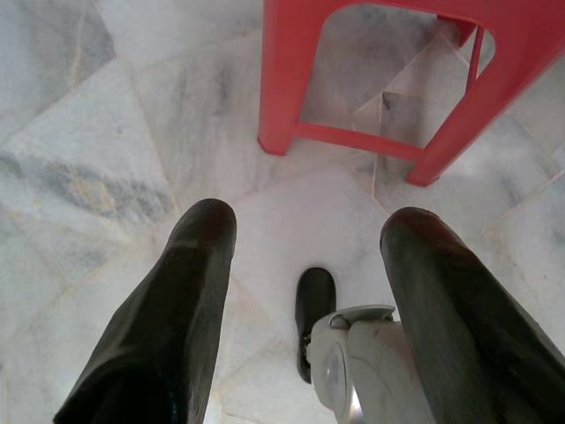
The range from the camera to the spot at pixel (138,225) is 67.1 centimeters.
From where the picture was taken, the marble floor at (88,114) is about 70.5 centimeters away.
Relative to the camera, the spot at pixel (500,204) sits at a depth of 66.6 centimeters.
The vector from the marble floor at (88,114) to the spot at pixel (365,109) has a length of 54.5 centimeters.
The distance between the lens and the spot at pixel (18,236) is 67.9 centimeters.
